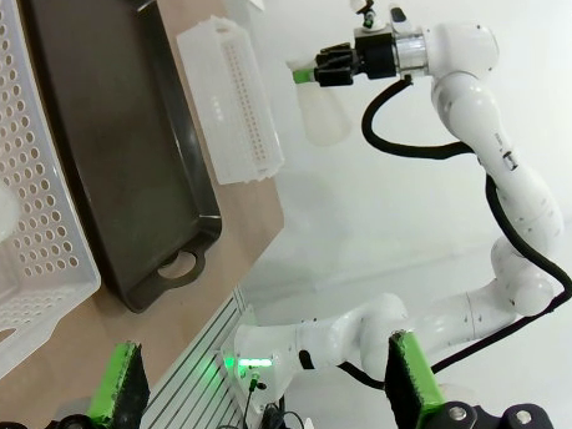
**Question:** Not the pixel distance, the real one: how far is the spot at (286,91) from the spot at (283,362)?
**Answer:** 107.8cm.

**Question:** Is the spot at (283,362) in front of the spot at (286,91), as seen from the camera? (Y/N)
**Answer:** Y.

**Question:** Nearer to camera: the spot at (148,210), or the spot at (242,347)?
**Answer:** The spot at (148,210).

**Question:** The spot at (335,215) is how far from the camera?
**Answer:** 181.1cm.

